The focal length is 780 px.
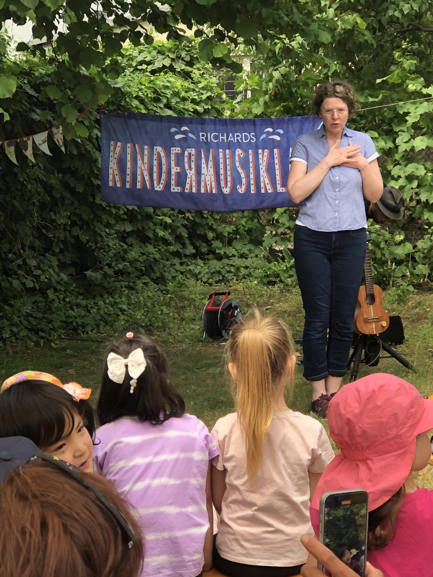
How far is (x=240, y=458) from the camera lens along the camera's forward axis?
246 cm

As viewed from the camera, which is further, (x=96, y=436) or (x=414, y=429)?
(x=96, y=436)

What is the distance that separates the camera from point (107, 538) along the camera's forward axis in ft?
3.43

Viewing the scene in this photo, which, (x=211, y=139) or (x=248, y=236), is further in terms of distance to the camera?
(x=248, y=236)

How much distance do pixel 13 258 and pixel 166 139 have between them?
2.08m

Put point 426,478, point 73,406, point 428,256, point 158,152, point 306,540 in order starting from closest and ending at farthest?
1. point 306,540
2. point 73,406
3. point 426,478
4. point 158,152
5. point 428,256

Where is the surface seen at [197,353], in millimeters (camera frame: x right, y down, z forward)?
(-163, 561, 6781)

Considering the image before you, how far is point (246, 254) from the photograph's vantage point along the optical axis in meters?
9.89

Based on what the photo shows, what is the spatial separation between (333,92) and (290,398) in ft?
7.45

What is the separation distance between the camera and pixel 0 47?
5067mm

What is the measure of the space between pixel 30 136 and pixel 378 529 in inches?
239

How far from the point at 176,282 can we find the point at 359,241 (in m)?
4.96

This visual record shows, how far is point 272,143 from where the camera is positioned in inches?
287

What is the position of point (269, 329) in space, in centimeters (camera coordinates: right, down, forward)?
(18, 14, 258)

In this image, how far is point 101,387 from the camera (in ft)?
8.18

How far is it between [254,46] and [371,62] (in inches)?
147

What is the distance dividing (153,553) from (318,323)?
2556 mm

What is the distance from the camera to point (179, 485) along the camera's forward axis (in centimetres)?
237

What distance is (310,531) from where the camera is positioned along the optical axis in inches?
96.1

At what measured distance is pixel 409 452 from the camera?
1.77m

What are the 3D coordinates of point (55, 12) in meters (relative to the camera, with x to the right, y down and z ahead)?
(-1.16, -1.98, 5.65)

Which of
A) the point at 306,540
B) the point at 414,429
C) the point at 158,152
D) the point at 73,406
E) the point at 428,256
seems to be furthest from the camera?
the point at 428,256

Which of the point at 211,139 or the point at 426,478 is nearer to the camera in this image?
the point at 426,478
